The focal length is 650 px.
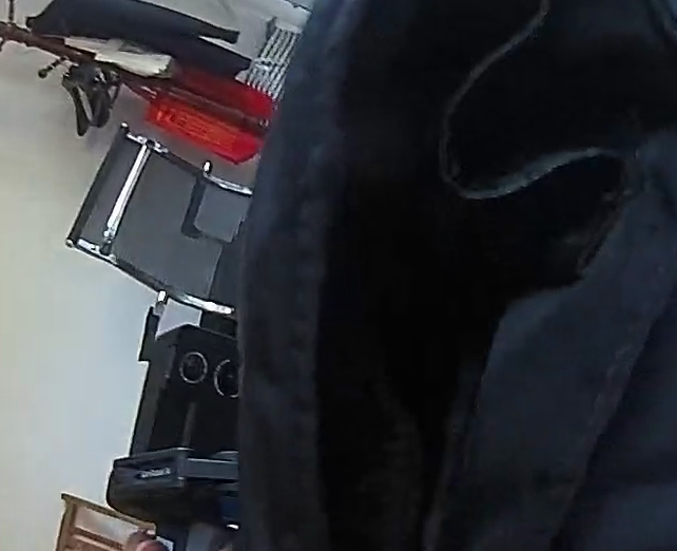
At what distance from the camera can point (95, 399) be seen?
2.510m

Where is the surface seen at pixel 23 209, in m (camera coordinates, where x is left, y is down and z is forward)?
(1.341, -0.303, 2.511)

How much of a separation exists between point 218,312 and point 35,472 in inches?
47.05

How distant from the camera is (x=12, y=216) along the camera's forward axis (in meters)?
2.493

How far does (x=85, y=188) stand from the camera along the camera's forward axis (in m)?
2.596

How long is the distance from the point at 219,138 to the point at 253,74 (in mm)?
384

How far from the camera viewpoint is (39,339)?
2.470 metres

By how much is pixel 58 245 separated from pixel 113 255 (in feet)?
2.854

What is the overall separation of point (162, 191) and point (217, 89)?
1.976 ft

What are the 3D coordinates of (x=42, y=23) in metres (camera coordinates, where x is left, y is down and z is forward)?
(1.209, -1.025, 2.278)

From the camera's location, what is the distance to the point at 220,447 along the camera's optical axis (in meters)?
0.342

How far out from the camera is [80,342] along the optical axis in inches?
99.34

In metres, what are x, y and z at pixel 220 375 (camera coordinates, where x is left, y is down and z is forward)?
(0.066, 0.054, 0.351)

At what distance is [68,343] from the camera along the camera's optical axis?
2507mm

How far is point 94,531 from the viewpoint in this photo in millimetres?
2340

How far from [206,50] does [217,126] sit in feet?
1.087

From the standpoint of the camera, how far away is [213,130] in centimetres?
252.0
